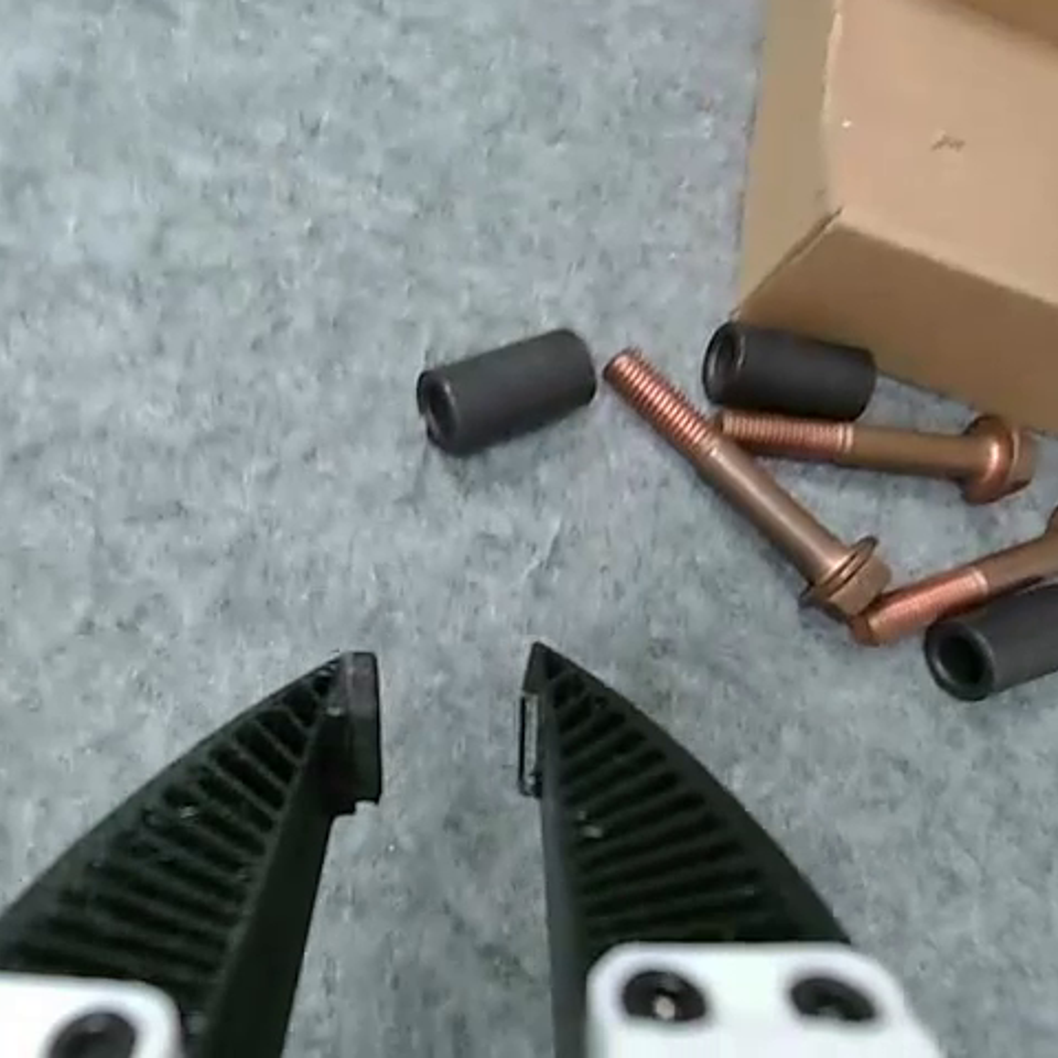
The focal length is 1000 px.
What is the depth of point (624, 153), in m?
0.263
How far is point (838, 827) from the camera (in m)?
0.201
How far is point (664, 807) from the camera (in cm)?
10.0
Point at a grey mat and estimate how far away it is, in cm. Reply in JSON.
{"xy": [73, 333], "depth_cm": 21.9}
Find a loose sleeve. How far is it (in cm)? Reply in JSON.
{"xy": [505, 391], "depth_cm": 21.1}
